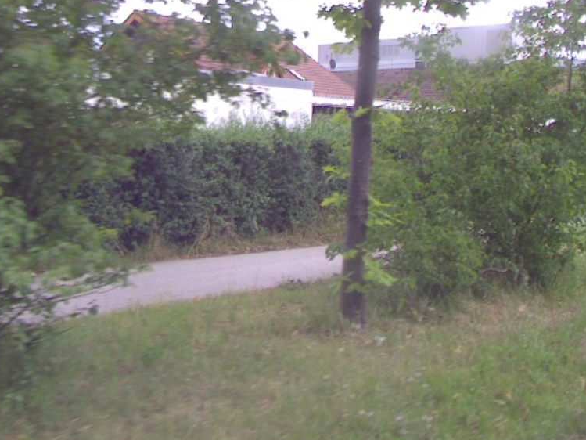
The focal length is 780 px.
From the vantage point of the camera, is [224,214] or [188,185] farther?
[224,214]

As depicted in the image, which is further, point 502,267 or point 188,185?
point 188,185

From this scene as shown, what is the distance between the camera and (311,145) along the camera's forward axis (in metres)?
13.5

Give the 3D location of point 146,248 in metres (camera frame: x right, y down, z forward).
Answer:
(-2.10, 0.40, 11.02)

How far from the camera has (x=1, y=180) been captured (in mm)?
3888

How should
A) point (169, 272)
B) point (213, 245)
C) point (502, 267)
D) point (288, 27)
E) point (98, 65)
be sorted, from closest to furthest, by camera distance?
point (98, 65) < point (288, 27) < point (502, 267) < point (169, 272) < point (213, 245)

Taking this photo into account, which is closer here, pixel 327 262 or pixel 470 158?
pixel 470 158

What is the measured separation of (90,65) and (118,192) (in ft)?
25.5

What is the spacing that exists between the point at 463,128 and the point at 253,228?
571cm

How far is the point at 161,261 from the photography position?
10.8 metres

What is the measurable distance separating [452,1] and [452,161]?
5.48ft

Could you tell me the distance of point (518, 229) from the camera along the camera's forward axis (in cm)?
794

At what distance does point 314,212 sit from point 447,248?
7236mm

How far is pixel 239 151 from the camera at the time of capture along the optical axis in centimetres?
1223

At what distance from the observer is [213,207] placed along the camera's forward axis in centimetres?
1200

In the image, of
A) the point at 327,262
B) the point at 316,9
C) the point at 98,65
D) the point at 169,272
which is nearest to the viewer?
the point at 98,65

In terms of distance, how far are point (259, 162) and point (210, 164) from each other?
138 centimetres

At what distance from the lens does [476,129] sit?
7.83m

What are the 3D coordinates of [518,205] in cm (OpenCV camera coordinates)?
(203, -14, 751)

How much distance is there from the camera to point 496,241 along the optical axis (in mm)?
7684

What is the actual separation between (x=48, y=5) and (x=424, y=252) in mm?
4076

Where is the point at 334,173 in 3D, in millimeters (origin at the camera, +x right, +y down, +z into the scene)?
(310, -352, 6100)

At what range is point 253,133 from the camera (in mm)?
12242
